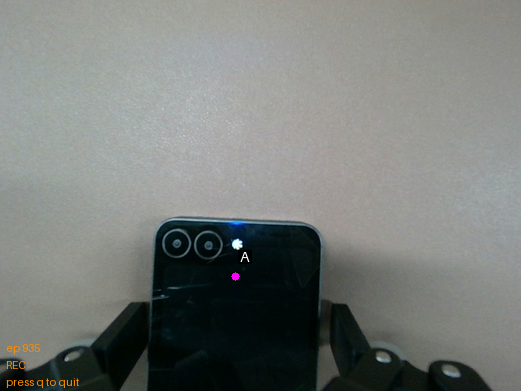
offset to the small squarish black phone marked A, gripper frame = left 0.0 in, then up 1.1 in, then back 0.9 in
